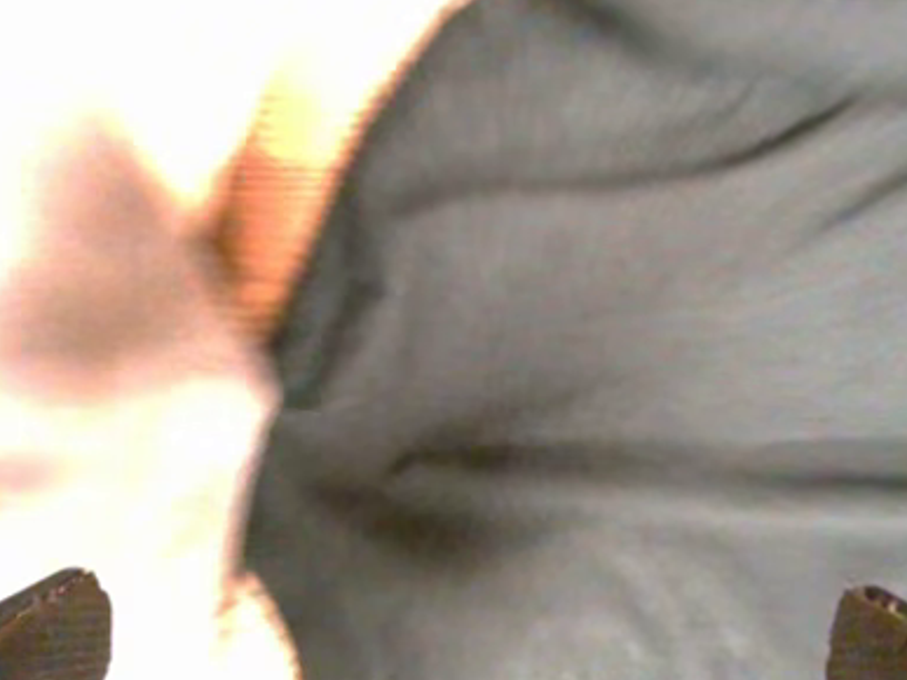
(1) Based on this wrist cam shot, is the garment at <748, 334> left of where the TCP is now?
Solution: No
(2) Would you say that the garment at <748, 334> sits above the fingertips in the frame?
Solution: Yes
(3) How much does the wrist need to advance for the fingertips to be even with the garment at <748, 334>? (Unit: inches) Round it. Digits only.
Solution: 5
